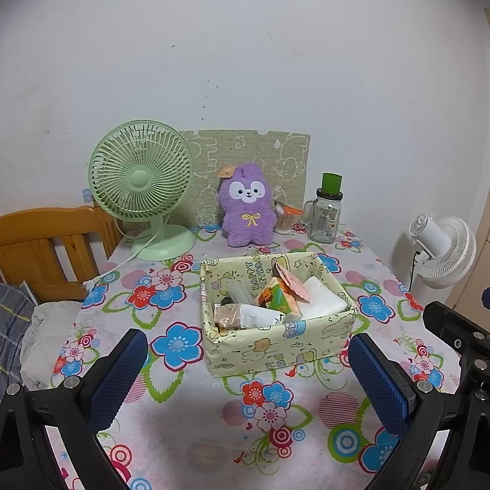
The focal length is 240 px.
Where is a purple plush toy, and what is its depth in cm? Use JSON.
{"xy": [248, 205], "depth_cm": 58.9}
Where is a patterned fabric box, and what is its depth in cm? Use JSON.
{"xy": [283, 349], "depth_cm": 28.5}
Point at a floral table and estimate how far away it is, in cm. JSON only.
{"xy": [181, 431], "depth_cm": 23.5}
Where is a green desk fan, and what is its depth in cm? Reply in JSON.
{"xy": [143, 184], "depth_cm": 41.2}
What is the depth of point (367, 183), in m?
0.71
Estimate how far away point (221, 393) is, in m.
0.29
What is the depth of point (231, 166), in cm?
62.0
